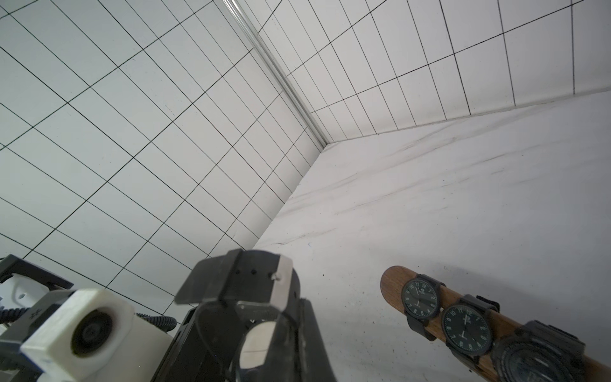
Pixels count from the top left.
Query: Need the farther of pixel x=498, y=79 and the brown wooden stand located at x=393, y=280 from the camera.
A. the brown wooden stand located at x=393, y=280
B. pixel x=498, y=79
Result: B. pixel x=498, y=79
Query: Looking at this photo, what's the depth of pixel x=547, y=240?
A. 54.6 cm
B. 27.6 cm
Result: B. 27.6 cm
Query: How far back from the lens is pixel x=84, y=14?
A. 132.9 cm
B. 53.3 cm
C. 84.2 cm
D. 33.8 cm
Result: B. 53.3 cm
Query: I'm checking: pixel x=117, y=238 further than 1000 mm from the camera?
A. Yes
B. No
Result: B. No
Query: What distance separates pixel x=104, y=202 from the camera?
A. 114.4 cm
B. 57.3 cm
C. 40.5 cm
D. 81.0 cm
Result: B. 57.3 cm
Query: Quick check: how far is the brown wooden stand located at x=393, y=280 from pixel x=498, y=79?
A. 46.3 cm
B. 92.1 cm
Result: A. 46.3 cm
